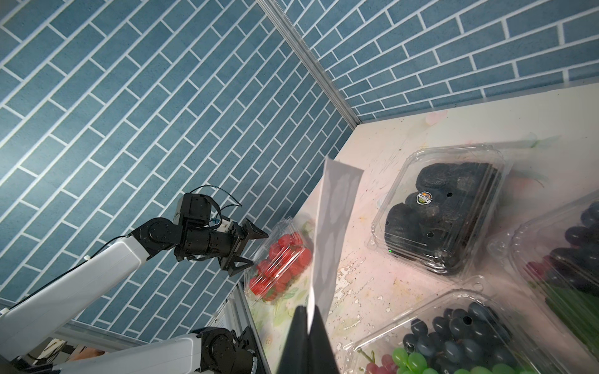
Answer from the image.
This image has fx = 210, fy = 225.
What's the distance to pixel (256, 198) from the camera position? -> 75.3 cm.
What's the distance to pixel (470, 247) from the camera position? -> 27.4 cm.
What's the distance to pixel (476, 349) from the camera position? -> 21.2 cm.
What's the distance to pixel (450, 174) from the camera position? -> 33.5 cm.
What's the distance to pixel (482, 216) from the camera position? -> 28.1 cm.
What's the distance to pixel (171, 186) from the camera position? -> 62.5 cm.
Let me know the depth of pixel (187, 338). -> 37.2 cm.
How far off is pixel (450, 174) from pixel (482, 216)? -> 7.9 cm.
